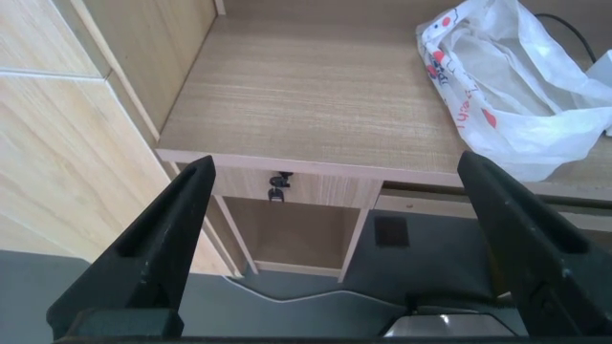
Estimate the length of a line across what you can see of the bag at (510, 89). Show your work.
True size ≈ 28.8 cm
Endpoints: (435, 19), (583, 158)
Size in pixels = √((583 − 435)² + (158 − 19)²) = 203 px
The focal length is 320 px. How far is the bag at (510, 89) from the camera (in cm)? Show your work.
Distance from the camera = focal length × true size / size in pixels = 320 × 28.8 / 203 = 45.4 cm
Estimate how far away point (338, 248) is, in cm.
95.4
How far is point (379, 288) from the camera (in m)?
1.01
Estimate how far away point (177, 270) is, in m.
0.09
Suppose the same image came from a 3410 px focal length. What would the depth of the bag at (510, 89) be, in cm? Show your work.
Distance from the camera = focal length × true size / size in pixels = 3410 × 28.8 / 203 = 483.8 cm
